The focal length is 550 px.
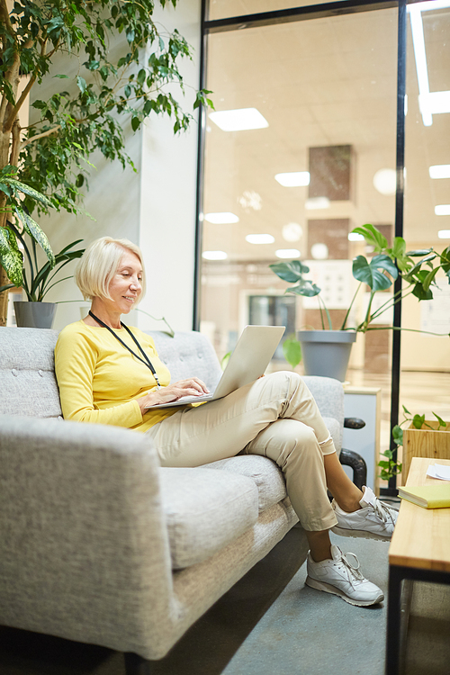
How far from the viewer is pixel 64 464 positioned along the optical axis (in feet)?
3.26

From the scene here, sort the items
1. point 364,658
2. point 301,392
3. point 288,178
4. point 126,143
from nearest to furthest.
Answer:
point 364,658
point 301,392
point 126,143
point 288,178

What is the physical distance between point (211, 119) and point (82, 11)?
4.76 ft

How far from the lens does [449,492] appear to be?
143cm

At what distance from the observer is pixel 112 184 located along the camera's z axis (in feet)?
9.15

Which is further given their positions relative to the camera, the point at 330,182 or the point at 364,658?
the point at 330,182

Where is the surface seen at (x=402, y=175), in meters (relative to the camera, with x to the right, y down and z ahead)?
(0.98, -0.89, 3.04)

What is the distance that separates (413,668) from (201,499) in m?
0.68

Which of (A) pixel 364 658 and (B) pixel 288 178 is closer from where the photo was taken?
(A) pixel 364 658

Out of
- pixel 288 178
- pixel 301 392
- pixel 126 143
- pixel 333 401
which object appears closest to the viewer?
pixel 301 392

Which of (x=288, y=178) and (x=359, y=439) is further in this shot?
(x=288, y=178)

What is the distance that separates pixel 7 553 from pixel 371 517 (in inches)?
41.9

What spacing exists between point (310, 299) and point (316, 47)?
1.48 m

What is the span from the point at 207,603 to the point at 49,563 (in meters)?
0.34

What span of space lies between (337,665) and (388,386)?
1955 millimetres

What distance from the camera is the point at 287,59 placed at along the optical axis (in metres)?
3.29

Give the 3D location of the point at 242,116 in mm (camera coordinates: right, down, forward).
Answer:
(108, -1359, 3391)

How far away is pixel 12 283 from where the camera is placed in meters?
2.10

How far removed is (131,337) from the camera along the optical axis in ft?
6.40

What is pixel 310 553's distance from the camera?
1.68 meters

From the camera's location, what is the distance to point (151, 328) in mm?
2865

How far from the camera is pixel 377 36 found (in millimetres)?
3105

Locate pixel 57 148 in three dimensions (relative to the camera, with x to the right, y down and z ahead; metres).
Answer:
(-0.64, -0.72, 2.11)
